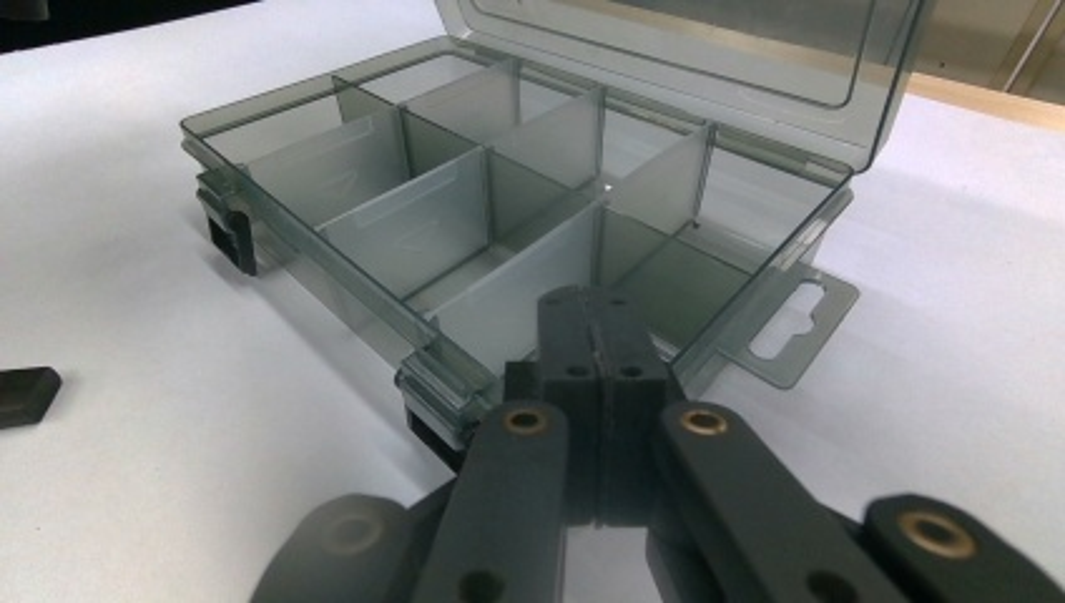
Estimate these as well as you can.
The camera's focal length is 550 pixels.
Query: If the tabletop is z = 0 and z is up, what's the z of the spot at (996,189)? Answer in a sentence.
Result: Its height is 0.0 centimeters.
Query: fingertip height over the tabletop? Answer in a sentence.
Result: I'd estimate 4.6 centimeters.
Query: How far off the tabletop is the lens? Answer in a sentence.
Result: It's 12.7 centimeters up.
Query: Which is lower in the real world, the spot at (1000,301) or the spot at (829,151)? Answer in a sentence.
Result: The spot at (1000,301) is lower.
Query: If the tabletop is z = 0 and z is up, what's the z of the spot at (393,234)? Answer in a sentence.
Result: Its height is 2.9 centimeters.
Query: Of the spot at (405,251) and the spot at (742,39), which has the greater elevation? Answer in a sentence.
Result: The spot at (742,39) is higher.
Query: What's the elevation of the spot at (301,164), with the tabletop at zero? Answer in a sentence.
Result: Its height is 3.3 centimeters.
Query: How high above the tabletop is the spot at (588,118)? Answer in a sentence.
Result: It's 3.3 centimeters up.
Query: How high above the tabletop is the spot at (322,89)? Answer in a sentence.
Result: Its height is 3.6 centimeters.
